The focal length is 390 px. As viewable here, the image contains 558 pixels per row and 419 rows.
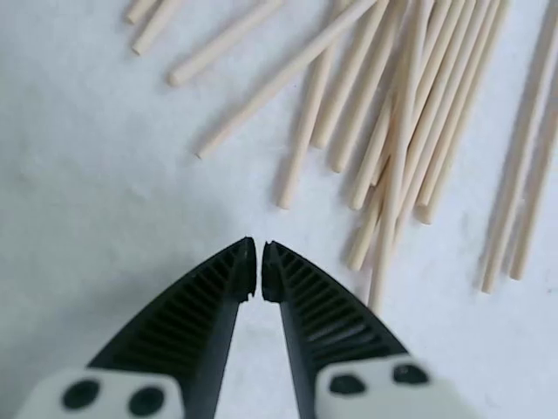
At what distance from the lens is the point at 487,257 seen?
0.20 m

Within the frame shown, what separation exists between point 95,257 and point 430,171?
14.3 cm

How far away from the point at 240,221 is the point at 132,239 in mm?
40

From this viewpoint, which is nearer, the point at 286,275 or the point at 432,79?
the point at 286,275

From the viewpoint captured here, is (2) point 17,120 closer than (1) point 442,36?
Yes

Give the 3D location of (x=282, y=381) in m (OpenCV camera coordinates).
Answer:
(0.003, 0.071, 0.159)

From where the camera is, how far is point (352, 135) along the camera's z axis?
0.546 ft

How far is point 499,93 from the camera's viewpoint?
0.20m

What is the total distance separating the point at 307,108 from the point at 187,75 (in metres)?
0.05

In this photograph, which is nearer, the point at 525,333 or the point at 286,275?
the point at 286,275

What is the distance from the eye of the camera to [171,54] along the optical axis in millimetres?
148

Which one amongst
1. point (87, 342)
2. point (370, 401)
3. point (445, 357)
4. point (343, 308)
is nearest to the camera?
point (370, 401)

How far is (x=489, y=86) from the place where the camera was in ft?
0.64

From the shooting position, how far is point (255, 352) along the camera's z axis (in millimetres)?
156

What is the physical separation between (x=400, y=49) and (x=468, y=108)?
0.144 feet

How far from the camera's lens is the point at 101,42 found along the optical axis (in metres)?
0.14

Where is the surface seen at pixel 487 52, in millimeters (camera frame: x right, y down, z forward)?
(102, -72, 189)

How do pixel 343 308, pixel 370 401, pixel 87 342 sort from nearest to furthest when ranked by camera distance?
pixel 370 401 → pixel 343 308 → pixel 87 342

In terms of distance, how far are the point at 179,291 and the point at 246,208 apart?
0.06 meters

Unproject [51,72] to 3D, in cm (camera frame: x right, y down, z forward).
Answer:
(-7.6, -4.5, 13.5)

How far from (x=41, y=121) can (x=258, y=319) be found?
0.345 feet

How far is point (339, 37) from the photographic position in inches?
6.61

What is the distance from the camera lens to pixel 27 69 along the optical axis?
0.13 m
